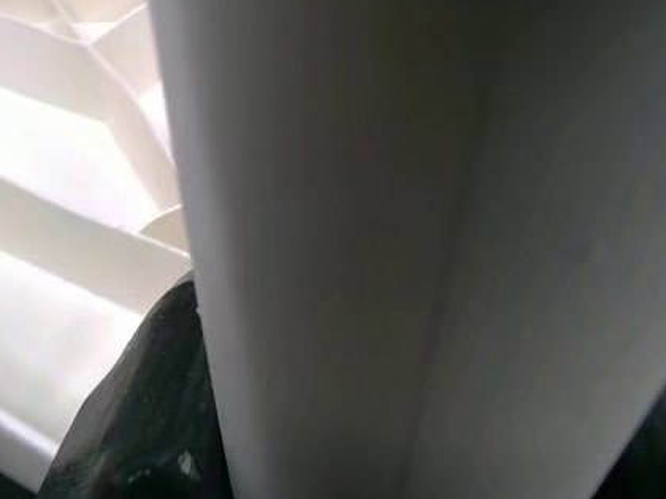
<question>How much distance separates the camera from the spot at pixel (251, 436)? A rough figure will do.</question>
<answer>6 cm.</answer>
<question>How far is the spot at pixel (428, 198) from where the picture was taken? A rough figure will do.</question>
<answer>5 cm.</answer>
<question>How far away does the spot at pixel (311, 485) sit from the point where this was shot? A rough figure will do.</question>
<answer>6 cm.</answer>
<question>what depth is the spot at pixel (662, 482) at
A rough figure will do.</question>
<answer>6 cm.</answer>
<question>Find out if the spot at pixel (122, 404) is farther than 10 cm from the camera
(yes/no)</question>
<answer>No.</answer>
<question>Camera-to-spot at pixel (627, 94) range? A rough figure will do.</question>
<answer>5 cm.</answer>
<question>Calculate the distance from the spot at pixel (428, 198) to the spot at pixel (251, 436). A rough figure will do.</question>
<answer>3 cm.</answer>
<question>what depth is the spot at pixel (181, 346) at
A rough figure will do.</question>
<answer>6 cm.</answer>
